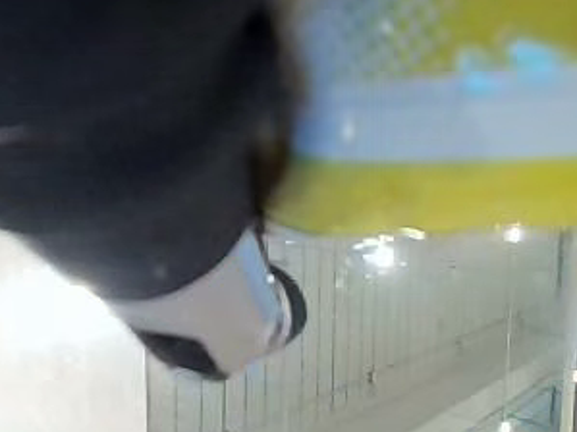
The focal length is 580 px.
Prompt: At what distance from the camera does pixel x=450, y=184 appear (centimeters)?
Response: 8.3

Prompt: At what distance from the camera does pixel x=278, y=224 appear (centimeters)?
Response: 10.1

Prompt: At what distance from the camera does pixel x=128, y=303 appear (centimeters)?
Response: 10.6

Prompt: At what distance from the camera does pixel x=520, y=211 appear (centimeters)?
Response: 8.0

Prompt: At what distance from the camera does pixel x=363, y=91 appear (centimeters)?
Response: 8.1

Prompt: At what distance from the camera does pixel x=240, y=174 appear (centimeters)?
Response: 8.9

